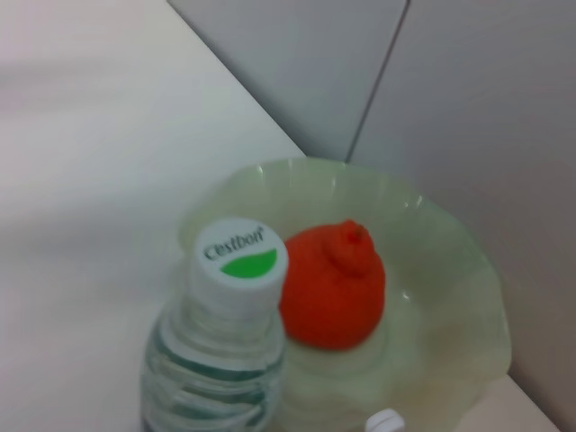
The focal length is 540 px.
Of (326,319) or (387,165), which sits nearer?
(326,319)

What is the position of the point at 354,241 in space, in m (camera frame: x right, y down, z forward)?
(0.037, 0.015, 0.335)

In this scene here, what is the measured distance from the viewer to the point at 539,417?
1.210 ft

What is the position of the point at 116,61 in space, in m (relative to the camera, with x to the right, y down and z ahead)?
(-0.173, -0.152, 0.536)

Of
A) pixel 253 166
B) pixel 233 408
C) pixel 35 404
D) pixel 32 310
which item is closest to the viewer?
pixel 233 408

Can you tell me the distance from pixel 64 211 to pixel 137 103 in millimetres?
147

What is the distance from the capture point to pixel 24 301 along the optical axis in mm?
340

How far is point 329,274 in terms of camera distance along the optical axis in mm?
334

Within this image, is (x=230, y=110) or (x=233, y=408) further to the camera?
(x=230, y=110)

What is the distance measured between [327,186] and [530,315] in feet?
0.552

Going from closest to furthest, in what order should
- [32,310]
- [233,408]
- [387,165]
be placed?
[233,408], [32,310], [387,165]

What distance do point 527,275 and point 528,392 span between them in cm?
8.4

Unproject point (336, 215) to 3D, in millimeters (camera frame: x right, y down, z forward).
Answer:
(32, -1, 419)

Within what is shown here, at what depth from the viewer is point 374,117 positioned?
1.458 ft

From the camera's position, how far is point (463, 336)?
0.355m

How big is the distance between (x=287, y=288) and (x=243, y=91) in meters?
0.277

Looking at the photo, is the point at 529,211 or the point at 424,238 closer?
the point at 529,211

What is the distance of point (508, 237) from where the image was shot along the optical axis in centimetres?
37.3

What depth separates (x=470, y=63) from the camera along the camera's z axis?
1.181 ft

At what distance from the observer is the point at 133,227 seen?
400mm

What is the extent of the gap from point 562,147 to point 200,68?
1.199 ft

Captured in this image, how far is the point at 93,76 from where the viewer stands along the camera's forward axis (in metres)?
0.512

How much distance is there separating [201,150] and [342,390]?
0.788 ft
